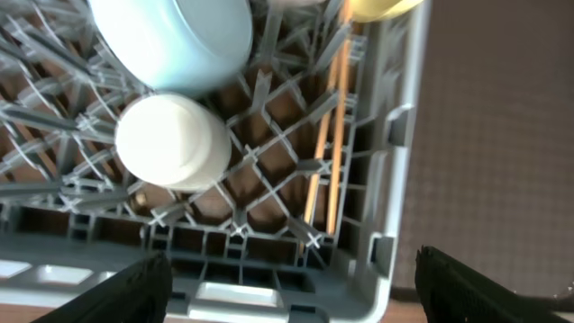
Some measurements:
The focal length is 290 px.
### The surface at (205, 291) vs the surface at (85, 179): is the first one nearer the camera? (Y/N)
Y

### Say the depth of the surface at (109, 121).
about 0.270 m

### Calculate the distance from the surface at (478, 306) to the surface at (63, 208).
about 0.298 m

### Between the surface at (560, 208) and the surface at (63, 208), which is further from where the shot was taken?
the surface at (560, 208)

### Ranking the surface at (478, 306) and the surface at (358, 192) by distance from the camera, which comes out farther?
the surface at (358, 192)

